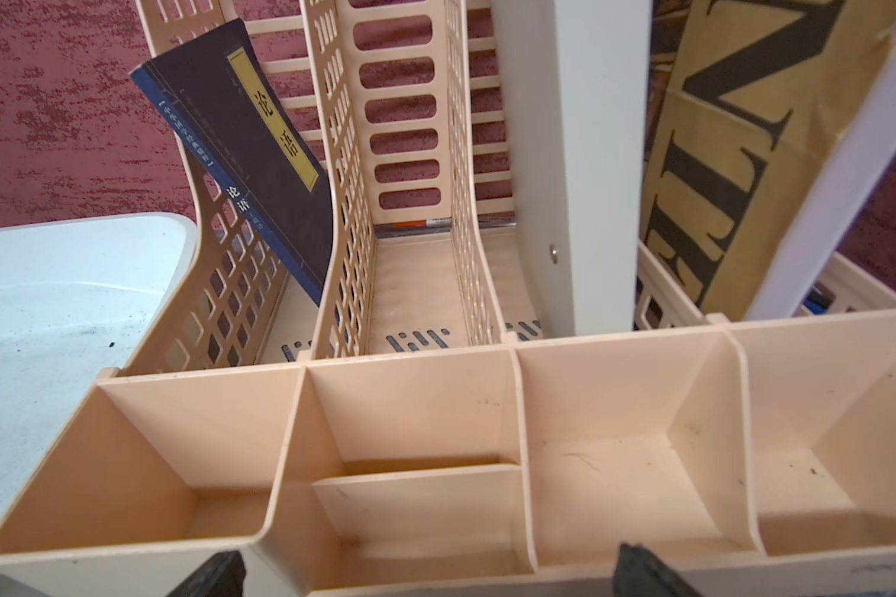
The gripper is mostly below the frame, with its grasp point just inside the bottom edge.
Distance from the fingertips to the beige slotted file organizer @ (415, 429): 0.091 m.
